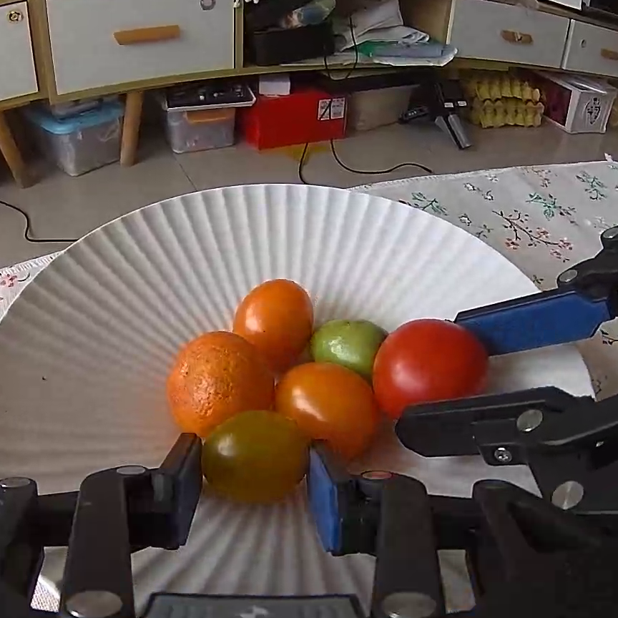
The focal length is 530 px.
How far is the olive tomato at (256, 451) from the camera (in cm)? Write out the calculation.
Physical size: about 2.8 cm
Edges: (256, 410), (256, 504)
Apparent size = 504 - 410 = 94 px
Depth = focal length * physical size / apparent size = 530 * 2.8 / 94 = 15.8 cm
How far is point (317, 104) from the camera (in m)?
1.090
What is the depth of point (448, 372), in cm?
15.4
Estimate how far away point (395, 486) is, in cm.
10.5
